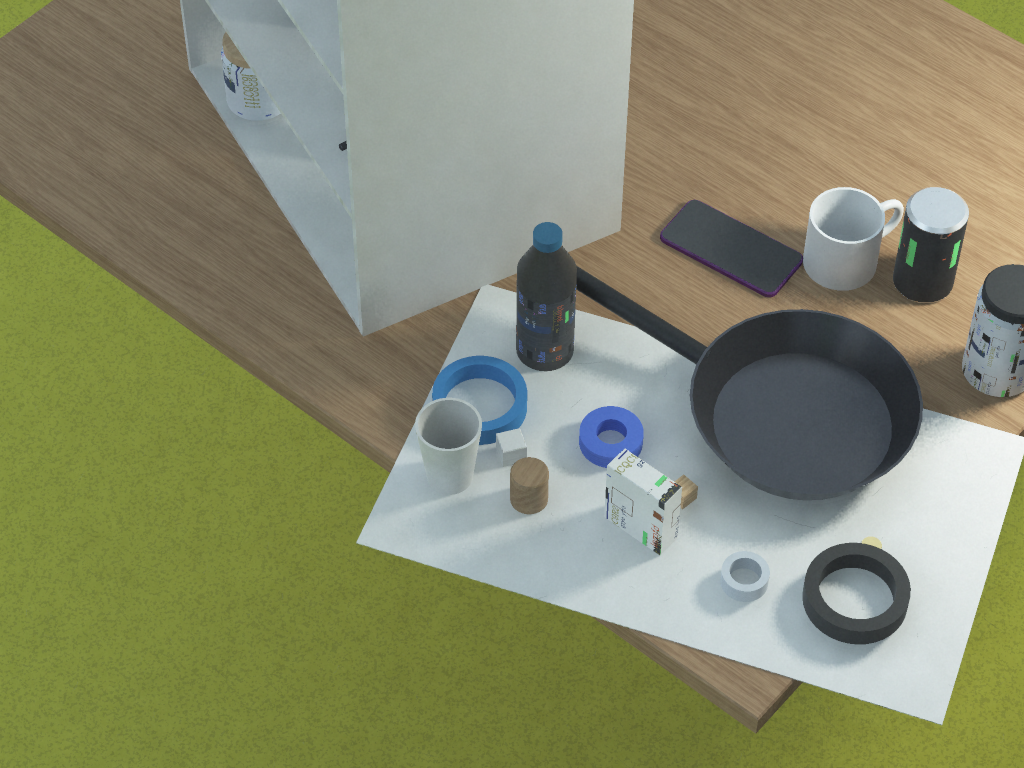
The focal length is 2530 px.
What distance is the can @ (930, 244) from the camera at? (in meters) Its depth is about 2.7 m.
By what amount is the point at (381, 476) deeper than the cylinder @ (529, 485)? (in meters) Depth difference is 1.0 m.
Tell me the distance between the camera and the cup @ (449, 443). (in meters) It's 2.6 m away.
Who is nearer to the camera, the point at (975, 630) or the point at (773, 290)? The point at (773, 290), it seems.
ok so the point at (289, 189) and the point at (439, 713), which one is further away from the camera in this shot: The point at (439, 713).
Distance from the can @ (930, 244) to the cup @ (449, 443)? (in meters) approx 0.6 m
